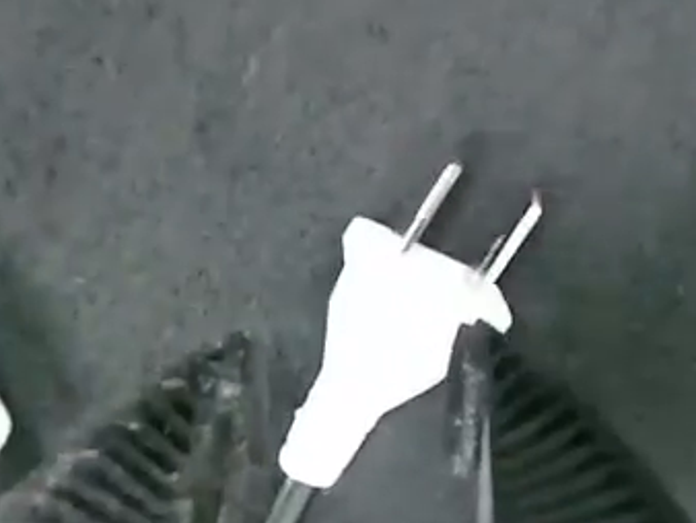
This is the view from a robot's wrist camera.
Input: does the point at (447, 318) exceed 20 centimeters in distance from the camera
Output: no
Input: Looking from the camera, how much further away is the point at (643, 447) than the point at (554, 62)?
Output: approximately 2.4 centimeters
Input: Measure how far the point at (600, 213) and the point at (649, 1) are from each other.
Output: approximately 2.8 centimeters
Input: I wonder if the point at (50, 449) is further away from the camera than the point at (649, 1).
Output: yes
Input: Roughly how far is the point at (50, 449) from the point at (554, 62) in the actual scene?
Output: approximately 9.2 centimeters
Input: What depth would a depth sensor at the camera report for the point at (600, 213)?
Output: approximately 12.5 centimeters
Input: How far away does the point at (169, 141) sit from the point where this was shot?
Output: approximately 12.2 centimeters
